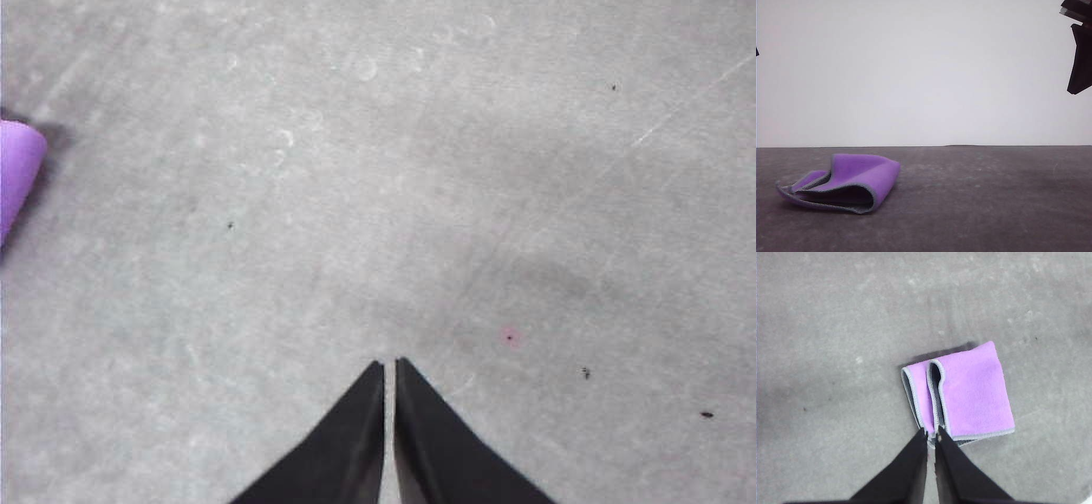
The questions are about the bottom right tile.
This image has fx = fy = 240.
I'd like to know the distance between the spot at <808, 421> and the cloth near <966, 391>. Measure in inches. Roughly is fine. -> about 8 inches
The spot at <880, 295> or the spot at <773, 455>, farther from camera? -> the spot at <880, 295>
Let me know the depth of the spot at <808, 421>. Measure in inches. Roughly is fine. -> about 11 inches
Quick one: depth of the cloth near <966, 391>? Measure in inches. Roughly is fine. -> about 13 inches
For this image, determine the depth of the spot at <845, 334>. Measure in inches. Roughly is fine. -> about 12 inches
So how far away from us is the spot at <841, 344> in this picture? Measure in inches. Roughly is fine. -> about 12 inches
